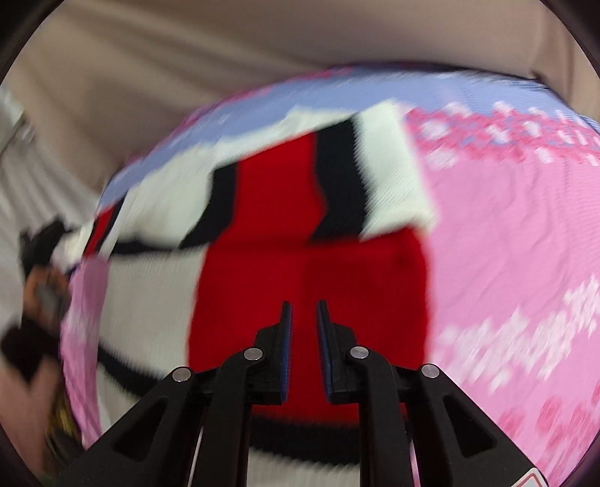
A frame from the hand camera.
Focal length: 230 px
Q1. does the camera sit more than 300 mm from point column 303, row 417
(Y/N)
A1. N

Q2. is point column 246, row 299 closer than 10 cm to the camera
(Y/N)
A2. N

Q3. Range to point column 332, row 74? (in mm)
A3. 394 mm

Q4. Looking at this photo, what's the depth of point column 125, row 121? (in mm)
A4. 454 mm

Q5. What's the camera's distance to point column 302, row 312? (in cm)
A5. 18.5 cm

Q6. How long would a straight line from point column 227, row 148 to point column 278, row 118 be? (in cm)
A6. 9.9 cm

